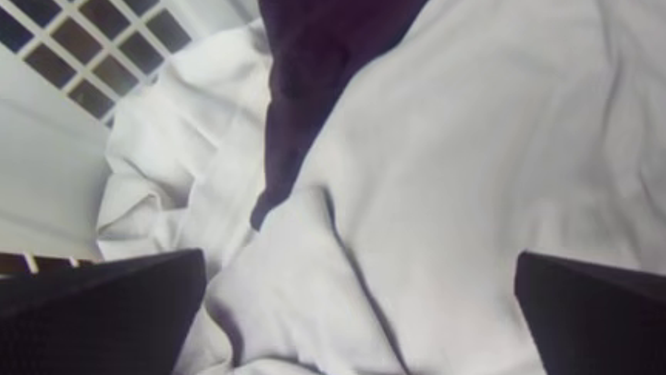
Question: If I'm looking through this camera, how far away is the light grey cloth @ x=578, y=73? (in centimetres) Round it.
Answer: Close to 20 cm.

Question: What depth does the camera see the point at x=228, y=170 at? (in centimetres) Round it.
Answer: It's about 30 cm away.

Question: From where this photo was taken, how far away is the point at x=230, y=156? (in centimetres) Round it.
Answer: The depth is 30 cm.

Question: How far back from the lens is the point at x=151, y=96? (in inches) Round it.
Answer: Roughly 12 in from the viewpoint.

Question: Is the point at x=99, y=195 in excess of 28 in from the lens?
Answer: No

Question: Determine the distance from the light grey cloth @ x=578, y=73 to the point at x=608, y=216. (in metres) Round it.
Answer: ~0.06 m

